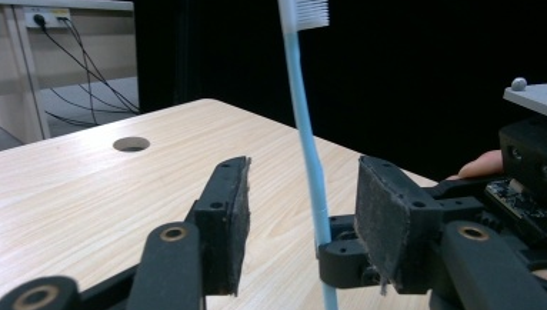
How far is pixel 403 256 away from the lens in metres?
0.076

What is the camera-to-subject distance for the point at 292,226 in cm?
33.8

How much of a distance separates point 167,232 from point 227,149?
1.340 ft

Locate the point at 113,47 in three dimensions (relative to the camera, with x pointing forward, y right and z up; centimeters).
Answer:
(157.3, -80.5, 54.0)

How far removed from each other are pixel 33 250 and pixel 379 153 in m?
0.997

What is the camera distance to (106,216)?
0.315m

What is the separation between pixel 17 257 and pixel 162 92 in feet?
4.233

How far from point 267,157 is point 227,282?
38.8 cm

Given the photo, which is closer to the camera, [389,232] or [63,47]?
[389,232]

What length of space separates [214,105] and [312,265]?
0.429 metres

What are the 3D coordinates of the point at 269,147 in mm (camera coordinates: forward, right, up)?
(496, -7, 11)

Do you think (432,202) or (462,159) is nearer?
(432,202)

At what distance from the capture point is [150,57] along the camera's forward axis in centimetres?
135.2

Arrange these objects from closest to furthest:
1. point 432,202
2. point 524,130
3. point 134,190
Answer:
point 432,202 < point 524,130 < point 134,190

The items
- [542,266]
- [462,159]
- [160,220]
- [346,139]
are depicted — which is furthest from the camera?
[346,139]

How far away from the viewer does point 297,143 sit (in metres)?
0.523

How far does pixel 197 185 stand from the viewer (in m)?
0.383

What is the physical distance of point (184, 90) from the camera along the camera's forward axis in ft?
4.660

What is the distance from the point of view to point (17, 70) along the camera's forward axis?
1336 millimetres

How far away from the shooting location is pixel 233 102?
1382mm

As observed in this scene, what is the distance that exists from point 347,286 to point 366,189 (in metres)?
0.068

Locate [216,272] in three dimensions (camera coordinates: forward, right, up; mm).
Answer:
(78, -14, -30)
